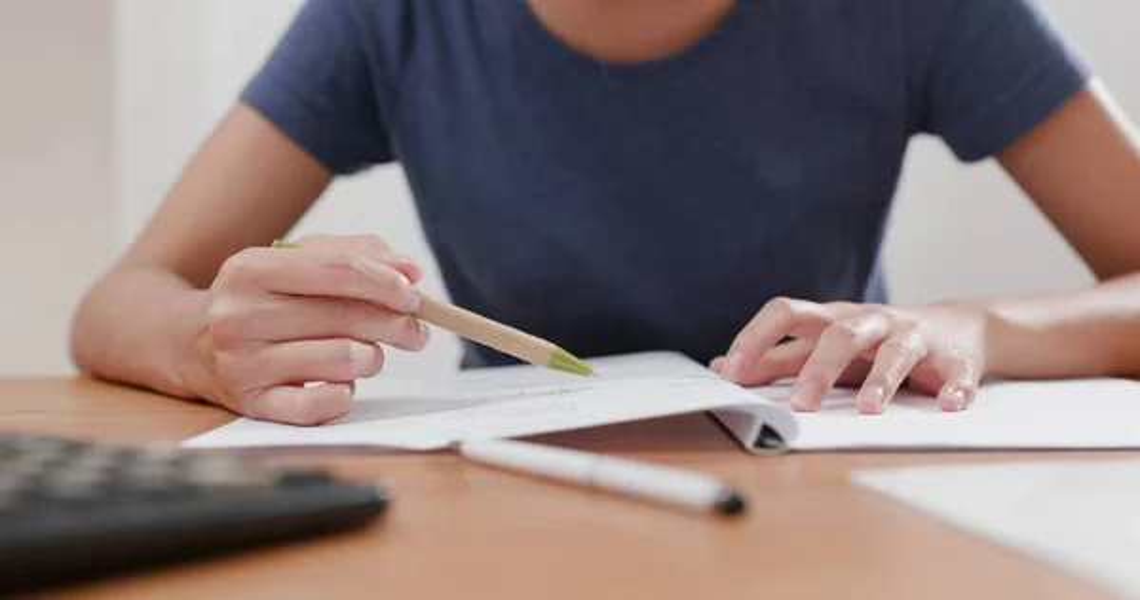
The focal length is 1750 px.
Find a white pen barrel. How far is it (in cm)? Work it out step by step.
Pixel: (603, 473)
Endpoints: (462, 445), (732, 492)
Span in pixels = √((732 − 462)² + (492 − 445)²) = 274 px
Real span ≈ 8.6 cm
Distance from the camera = focal length × real span ÷ span in pixels = 1750 × 8.6 ÷ 274 = 54.9 cm
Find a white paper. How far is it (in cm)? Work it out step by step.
Pixel: (515, 405)
Endpoints: (185, 445), (789, 411)
Span in pixels = √((789 − 185)² + (445 − 411)²) = 605 px
Real span ≈ 23.0 cm
Distance from the camera = focal length × real span ÷ span in pixels = 1750 × 23.0 ÷ 605 = 66.5 cm
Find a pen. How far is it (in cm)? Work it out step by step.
Pixel: (491, 331)
Endpoints: (274, 243), (589, 373)
Span in pixels = √((589 − 274)² + (373 − 243)²) = 341 px
Real span ≈ 12.9 cm
Distance from the camera = focal length × real span ÷ span in pixels = 1750 × 12.9 ÷ 341 = 66.2 cm
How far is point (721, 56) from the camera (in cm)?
93.4
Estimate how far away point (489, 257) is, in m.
0.954
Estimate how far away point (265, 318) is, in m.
0.681
